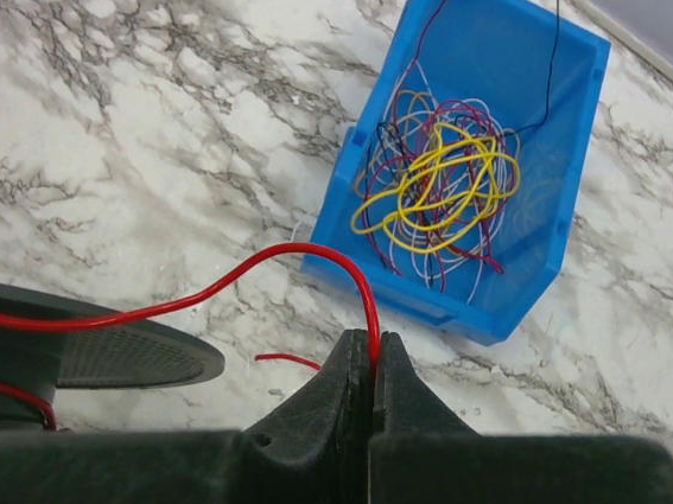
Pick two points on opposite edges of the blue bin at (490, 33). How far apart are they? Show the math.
True span ~ 15.1 cm
Edge pixels: (363, 110), (574, 205)
Span in the image = sqrt((574 - 363)**2 + (205 - 110)**2) = 231 px
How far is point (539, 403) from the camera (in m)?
0.416
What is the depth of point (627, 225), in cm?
49.0
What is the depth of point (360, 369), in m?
0.110
